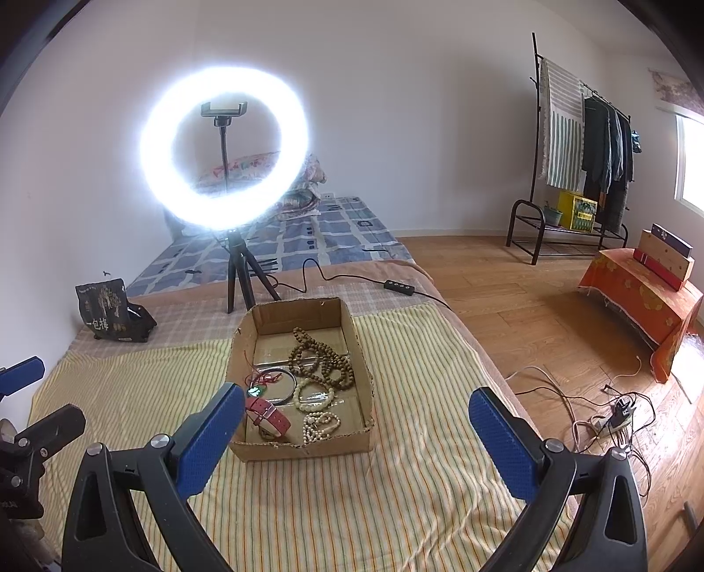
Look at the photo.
[request] Which object lies further away from the lens, the point at (511, 187) or the point at (500, 272)?
[reply] The point at (511, 187) is the more distant one.
[request] Less than 0.6 m between the lens and the point at (182, 162)? (yes/no)
[reply] no
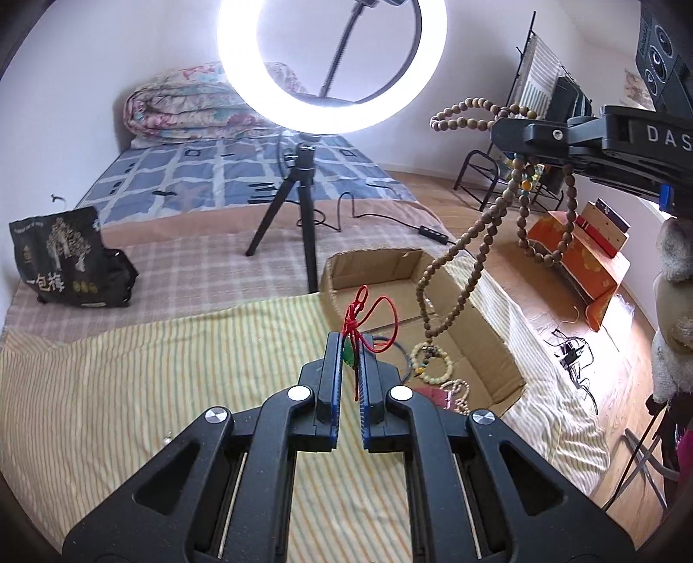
[request] Which object lies further away from the lens, the point at (551, 204) or the point at (489, 140)?
[reply] The point at (551, 204) is the more distant one.
[request] Less than 2 m between the lens and the point at (163, 147)? (yes/no)
[reply] yes
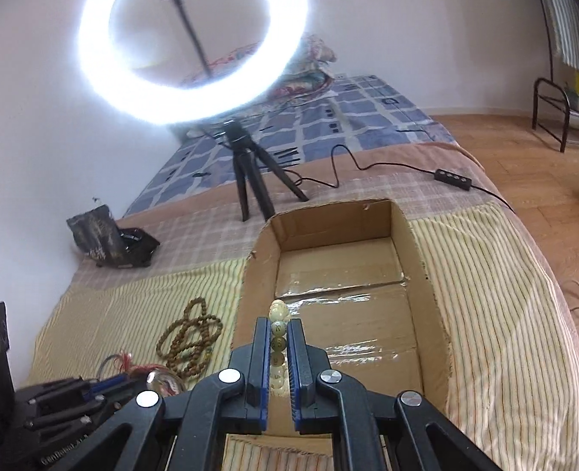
[request] Which object lies further away from the lens, the point at (124, 271) or the point at (158, 320)?
[reply] The point at (124, 271) is the more distant one.
[request] Less than 0.033 m between the lens and the point at (304, 361)? (yes/no)
[reply] no
